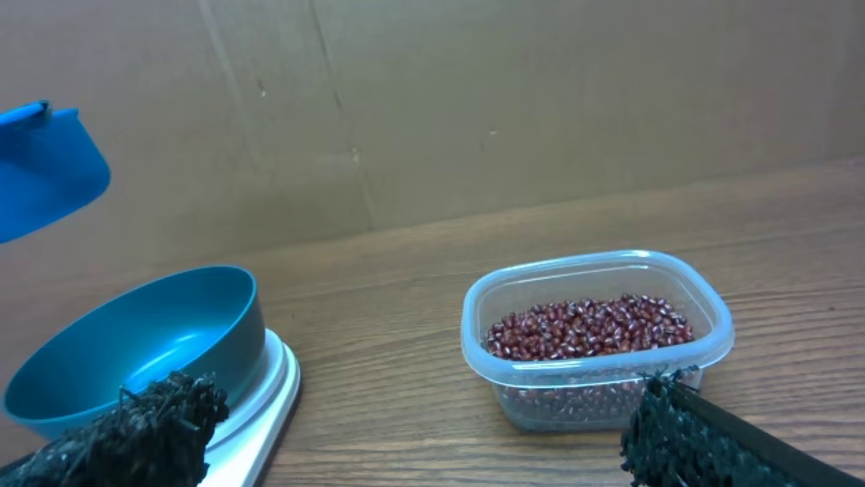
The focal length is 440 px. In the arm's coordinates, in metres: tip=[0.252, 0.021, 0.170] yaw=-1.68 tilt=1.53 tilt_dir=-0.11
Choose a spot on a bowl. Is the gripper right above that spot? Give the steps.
Bowl: pixel (575, 394)
Spot straight below the gripper: below the picture
Offset right in the picture ≈ 0.059 m
Offset up in the picture ≈ 0.116 m
Picture right, in the arm's axes = (cos(yaw), sin(yaw)) = (cos(-1.68), sin(-1.68)) = (-0.109, -0.994)
Picture up, in the arm's axes = (-sin(yaw), cos(yaw)) = (0.994, -0.109)
Move = offset right · picture right + offset up · picture up = 0.059 · (-0.109, -0.994) + 0.116 · (0.994, -0.109) = (0.109, -0.071) m
New position = tip + move = (0.252, 0.021) + (0.109, -0.071) = (0.361, -0.050) m
Length of the move = √(0.109² + (-0.071)²) = 0.130 m
Lined up (within 0.02 m)? 0.130 ≥ 0.02, so no
